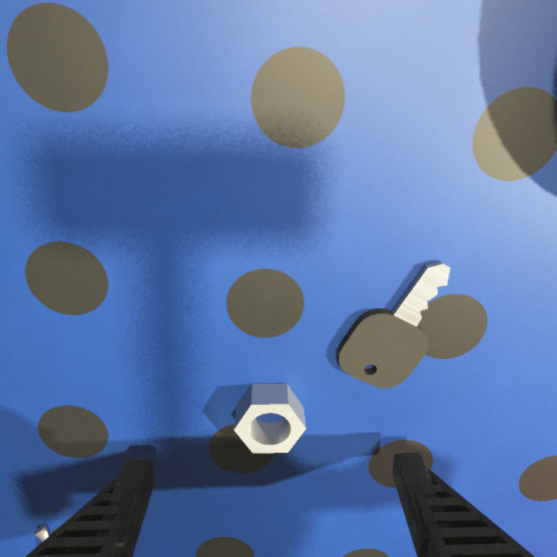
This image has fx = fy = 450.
Operator: Work out how far the point at (x=208, y=513) is from the camera's viewpoint. Report lengths in inches. No need to be exact.
Robot: ~7 inches
Operator: Out of the nut at (x=265, y=431) and the point at (x=115, y=122), which is closer in?
Robot: the point at (x=115, y=122)
Operator: How far does the key at (x=392, y=334) sit from the nut at (x=265, y=431) (inches)? No need to be exact.
Robot: ~2 inches
Operator: distance from camera to the key at (x=392, y=334) (inches)? No need to be exact.
Robot: ~5 inches
Operator: Is the point at (x=259, y=77) or is the point at (x=505, y=430) the farther one from the camera?
Robot: the point at (x=505, y=430)
Operator: How far off is the point at (x=347, y=125) from whoever took this picture (inches)? No need to be exact.
Robot: ~4 inches
